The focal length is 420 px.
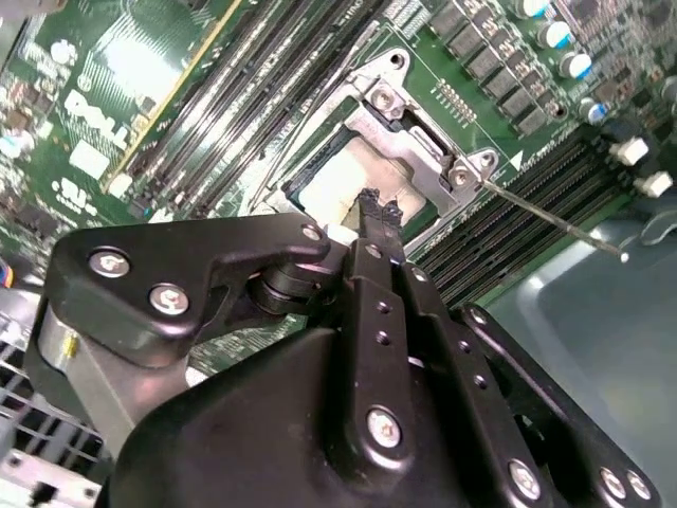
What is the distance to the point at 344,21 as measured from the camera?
0.486 ft

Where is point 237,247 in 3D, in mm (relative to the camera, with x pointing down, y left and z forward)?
(-1, 22, 93)

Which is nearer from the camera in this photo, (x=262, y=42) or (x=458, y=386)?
(x=458, y=386)

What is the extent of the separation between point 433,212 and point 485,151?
3.3 cm

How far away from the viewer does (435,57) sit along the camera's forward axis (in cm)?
15.6

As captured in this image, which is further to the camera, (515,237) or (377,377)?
(515,237)

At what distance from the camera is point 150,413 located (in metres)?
0.059

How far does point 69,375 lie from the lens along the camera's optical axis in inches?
2.84

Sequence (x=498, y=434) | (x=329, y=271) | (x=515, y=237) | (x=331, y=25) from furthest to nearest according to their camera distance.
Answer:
(x=515, y=237)
(x=331, y=25)
(x=329, y=271)
(x=498, y=434)

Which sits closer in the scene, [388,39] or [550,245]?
[388,39]

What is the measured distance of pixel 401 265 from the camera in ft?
0.418

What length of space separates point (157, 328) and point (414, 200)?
132mm

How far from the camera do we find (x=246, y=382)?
0.221 ft

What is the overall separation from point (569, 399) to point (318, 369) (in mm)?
65

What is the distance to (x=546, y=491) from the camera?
0.214 ft

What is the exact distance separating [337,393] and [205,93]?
133mm

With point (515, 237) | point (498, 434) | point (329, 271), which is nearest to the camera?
point (498, 434)

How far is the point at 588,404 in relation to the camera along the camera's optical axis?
0.495 feet

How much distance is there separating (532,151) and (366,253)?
10.2 cm

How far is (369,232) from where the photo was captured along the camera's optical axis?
5.39 inches

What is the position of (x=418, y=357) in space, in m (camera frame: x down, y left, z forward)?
(0.025, -0.019, 0.098)

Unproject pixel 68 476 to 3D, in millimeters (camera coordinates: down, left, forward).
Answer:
(93, 111, 171)
